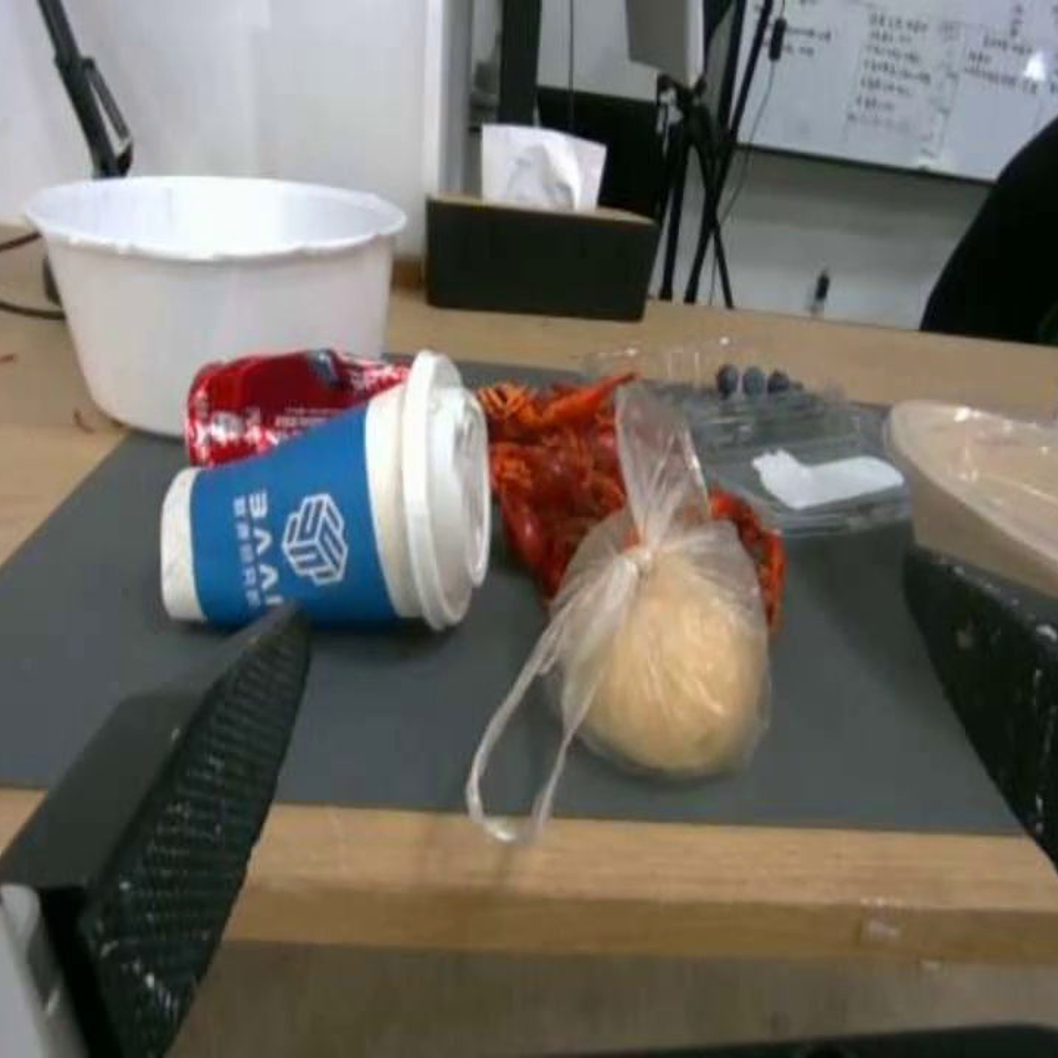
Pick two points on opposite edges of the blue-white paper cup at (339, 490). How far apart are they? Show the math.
Real size ~ 13.4 cm
Endpoints: (169, 490), (488, 490)
Size in pixels = 488 - 169 = 319 px
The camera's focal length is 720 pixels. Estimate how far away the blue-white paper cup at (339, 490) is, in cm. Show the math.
Depth = focal length * real size / size in pixels = 720 * 13.4 / 319 = 30.2 cm
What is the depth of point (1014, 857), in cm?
25.6
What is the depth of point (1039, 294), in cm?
167.9
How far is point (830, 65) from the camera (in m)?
2.360
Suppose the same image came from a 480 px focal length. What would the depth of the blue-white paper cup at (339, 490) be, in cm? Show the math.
Depth = focal length * real size / size in pixels = 480 * 13.4 / 319 = 20.2 cm
